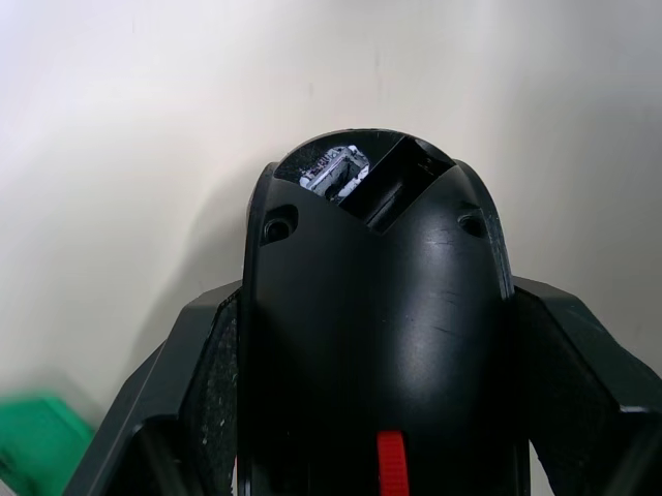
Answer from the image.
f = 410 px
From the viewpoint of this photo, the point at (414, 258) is 83 millimetres away.
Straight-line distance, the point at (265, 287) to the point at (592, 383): 57 millimetres.
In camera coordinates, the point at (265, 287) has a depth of 81 millimetres.
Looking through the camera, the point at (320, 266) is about 82 millimetres away.
